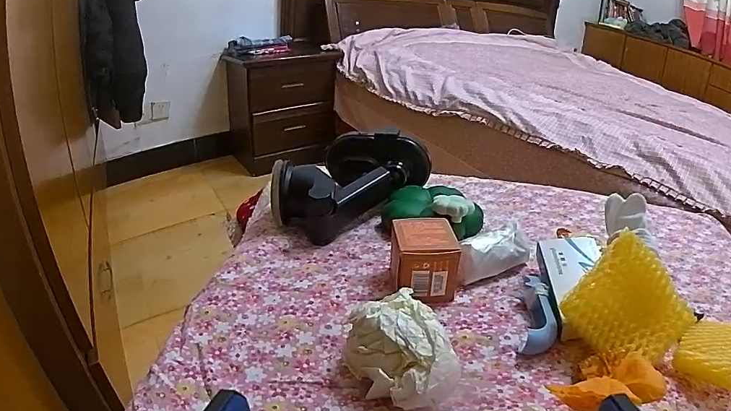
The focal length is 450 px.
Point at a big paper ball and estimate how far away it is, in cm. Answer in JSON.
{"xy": [403, 346], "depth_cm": 23.6}
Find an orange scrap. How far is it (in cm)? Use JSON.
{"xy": [612, 382], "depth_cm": 22.8}
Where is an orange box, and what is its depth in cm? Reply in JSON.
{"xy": [426, 259], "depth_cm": 30.4}
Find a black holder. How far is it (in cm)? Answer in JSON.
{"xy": [308, 196], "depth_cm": 35.6}
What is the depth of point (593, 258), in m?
0.333
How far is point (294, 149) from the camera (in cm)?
183.7
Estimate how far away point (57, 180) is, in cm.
48.7
